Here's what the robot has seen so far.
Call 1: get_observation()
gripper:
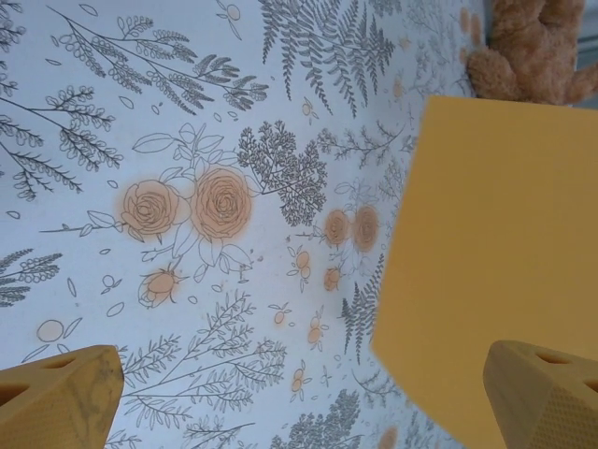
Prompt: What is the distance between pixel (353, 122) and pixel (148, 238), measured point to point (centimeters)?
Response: Approx. 18.2 centimeters.

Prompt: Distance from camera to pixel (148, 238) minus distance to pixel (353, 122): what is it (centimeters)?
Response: Approx. -11.0 centimeters.

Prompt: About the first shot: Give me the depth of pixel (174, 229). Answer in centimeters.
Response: Approx. 18.5 centimeters.

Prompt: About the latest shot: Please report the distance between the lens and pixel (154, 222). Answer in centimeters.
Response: Approx. 17.7 centimeters.

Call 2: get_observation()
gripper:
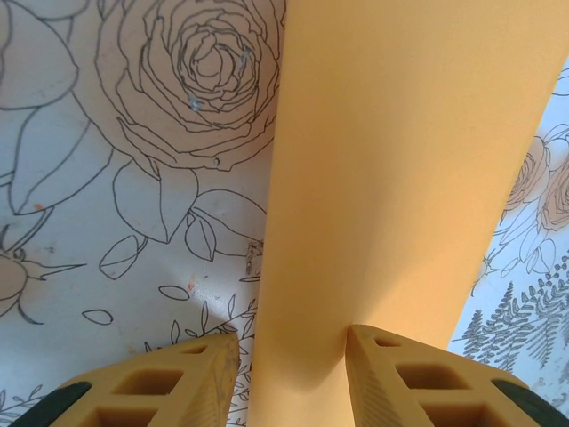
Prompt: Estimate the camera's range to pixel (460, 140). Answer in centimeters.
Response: Approx. 9.4 centimeters.

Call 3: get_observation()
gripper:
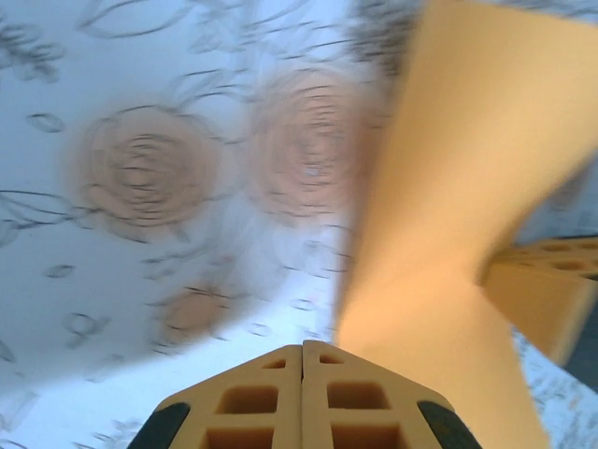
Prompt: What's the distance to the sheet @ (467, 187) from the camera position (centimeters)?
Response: Approx. 13.6 centimeters.

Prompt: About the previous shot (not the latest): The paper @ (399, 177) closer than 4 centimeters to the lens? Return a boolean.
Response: False

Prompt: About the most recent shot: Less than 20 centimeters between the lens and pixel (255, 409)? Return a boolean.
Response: True

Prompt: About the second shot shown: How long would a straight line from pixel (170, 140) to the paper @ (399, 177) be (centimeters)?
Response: Approx. 5.6 centimeters.

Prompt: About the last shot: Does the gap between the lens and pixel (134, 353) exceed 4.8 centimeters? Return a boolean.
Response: True

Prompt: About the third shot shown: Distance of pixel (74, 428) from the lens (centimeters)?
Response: Approx. 8.9 centimeters.

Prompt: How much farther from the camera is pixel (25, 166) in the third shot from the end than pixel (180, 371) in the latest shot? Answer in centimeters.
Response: 3.9 centimeters.

